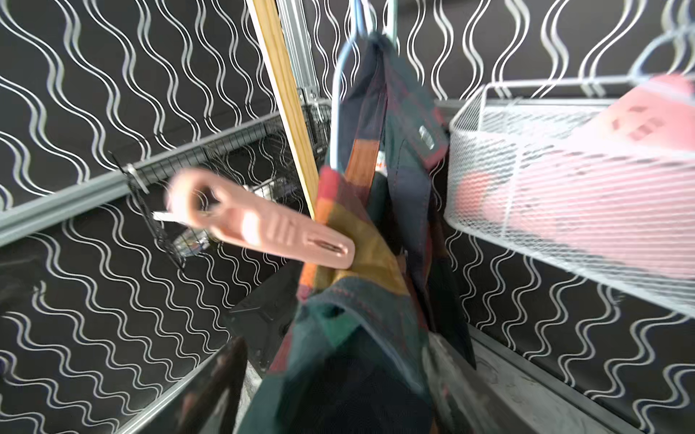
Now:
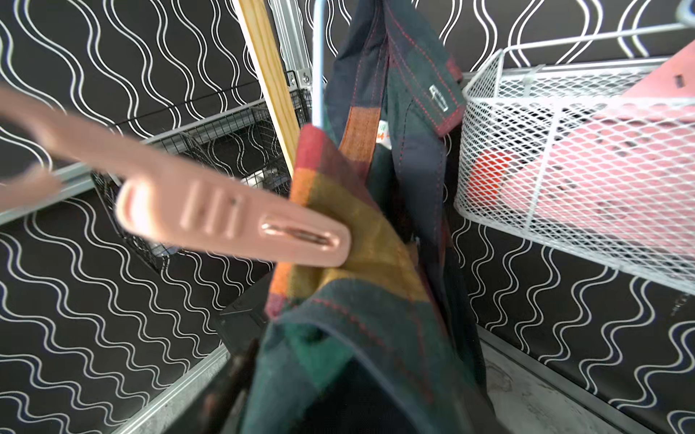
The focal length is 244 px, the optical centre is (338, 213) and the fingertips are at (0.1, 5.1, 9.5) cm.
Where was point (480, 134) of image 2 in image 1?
[463, 159]
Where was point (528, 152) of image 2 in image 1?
[501, 176]
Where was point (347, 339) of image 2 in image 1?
[355, 312]
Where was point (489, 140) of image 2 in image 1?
[471, 164]
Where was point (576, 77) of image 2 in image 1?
[544, 112]
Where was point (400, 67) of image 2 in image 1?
[396, 109]
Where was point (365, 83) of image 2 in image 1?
[367, 120]
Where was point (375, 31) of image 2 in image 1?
[377, 80]
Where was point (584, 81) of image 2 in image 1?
[550, 116]
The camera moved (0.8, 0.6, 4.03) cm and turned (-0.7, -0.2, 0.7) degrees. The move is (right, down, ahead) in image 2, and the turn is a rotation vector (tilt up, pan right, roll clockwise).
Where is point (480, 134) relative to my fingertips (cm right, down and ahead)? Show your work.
Match in image 1: (463, 159)
Lens distortion: small
Corrected for the turn = (463, 159) rotated by (0.7, 0.2, -0.7) degrees = (464, 154)
Parallax in y = 154 − 134 = 20 px
Pixels from centre = 154 − 213 = -59 px
Depth = (focal length × move down − pixels from centre × move ahead) ÷ parallax = (244 × 0.6 − (-59) × 4.03) ÷ 20 = (146.4 − (-237.77)) ÷ 20 = 384.17 ÷ 20 = 19.2 cm
Right of the camera ≈ 11.2 cm
Down from the camera ≈ -5.9 cm
Offset = (right, down, depth) − fingertips = (11.2, -5.9, 19.2) − (0.1, 5.1, 9.5) = (11.1, -11.0, 9.7) cm
Is that point where the fingertips would close? no
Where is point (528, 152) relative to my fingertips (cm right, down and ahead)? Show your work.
Match in image 1: (501, 176)
Lens distortion: small
Corrected for the turn = (501, 176) rotated by (0.7, 0.2, -0.7) degrees = (502, 171)
Parallax in x = 502 − 528 = -26 px
Pixels from centre = 502 − 338 = 164 px
Depth = (focal length × move right − pixels from centre × move ahead) ÷ parallax = (244 × 0.8 − 164 × 4.03) ÷ (-26) = (195.2 − 660.92) ÷ (-26) = -465.72 ÷ (-26) = 17.9 cm
Right of the camera ≈ 14.0 cm
Down from the camera ≈ -4.2 cm
Offset = (right, down, depth) − fingertips = (14.0, -4.2, 17.9) − (0.1, 5.1, 9.5) = (13.9, -9.3, 8.4) cm
Is that point where the fingertips would close? no
